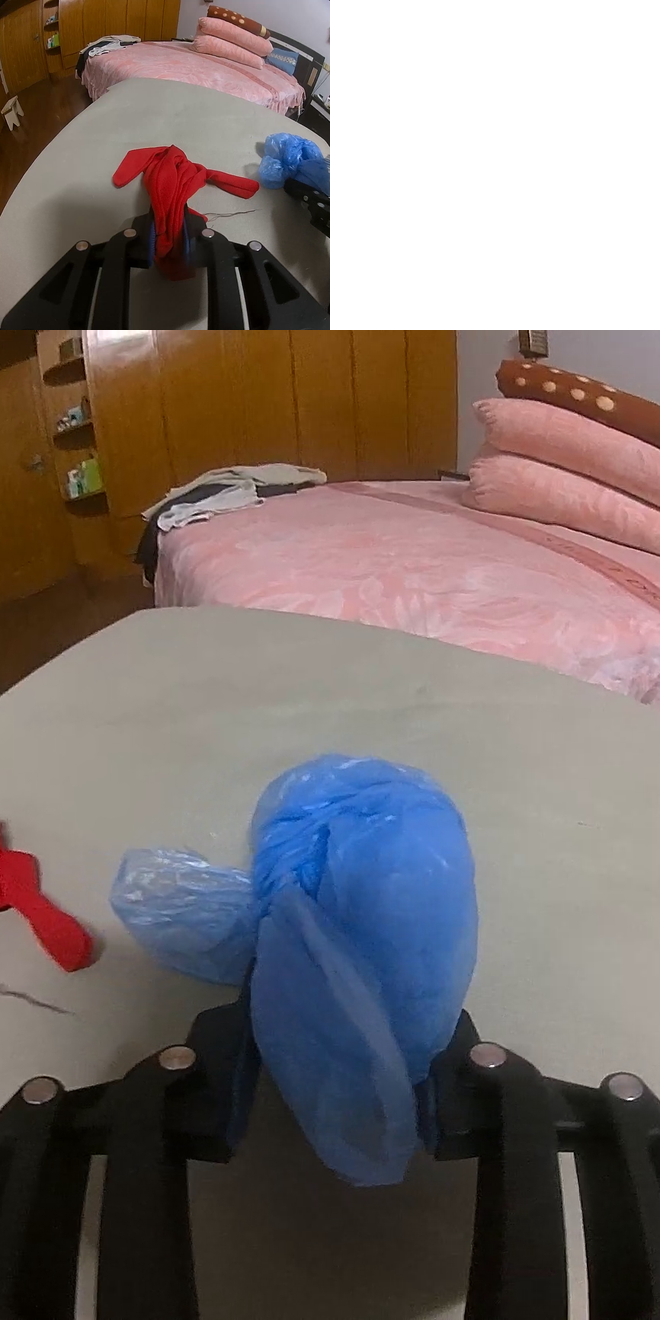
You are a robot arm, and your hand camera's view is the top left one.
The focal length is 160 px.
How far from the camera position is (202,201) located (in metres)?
0.134

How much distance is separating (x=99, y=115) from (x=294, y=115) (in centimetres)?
170.5

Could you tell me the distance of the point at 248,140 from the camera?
199 mm

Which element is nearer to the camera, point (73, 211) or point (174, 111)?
point (73, 211)

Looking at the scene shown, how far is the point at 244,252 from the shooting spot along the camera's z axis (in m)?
0.063

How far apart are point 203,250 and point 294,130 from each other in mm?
339

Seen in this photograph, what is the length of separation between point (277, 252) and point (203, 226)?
3.63 inches

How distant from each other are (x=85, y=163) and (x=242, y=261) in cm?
16.2

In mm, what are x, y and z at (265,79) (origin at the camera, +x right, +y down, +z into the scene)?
(675, -585, 772)

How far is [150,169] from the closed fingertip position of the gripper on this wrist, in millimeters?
36

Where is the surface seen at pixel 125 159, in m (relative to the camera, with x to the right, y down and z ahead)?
(-0.039, -0.006, 0.148)

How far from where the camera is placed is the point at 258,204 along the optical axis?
133 millimetres

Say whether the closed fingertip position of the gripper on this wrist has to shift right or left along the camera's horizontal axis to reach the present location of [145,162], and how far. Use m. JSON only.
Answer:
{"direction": "left", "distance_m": 0.021}

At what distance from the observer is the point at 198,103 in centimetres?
25.6

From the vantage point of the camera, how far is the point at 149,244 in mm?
73

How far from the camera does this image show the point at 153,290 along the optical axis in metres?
0.083

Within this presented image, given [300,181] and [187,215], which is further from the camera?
[300,181]

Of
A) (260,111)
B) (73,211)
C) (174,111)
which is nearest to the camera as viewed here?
(73,211)

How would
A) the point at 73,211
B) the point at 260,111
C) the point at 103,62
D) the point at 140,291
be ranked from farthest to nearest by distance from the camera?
1. the point at 103,62
2. the point at 260,111
3. the point at 73,211
4. the point at 140,291

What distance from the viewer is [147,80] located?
0.319m

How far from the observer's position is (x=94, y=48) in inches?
35.14

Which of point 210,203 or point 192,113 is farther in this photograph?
point 192,113

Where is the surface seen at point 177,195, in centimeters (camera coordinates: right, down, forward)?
(0.9, 2.1, 10.9)

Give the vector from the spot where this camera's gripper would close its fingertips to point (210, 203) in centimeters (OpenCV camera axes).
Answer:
(3.8, -0.2, 0.3)

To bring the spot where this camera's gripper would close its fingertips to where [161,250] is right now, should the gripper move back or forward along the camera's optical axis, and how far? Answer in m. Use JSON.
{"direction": "back", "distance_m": 0.042}

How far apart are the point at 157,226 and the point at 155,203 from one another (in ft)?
0.054
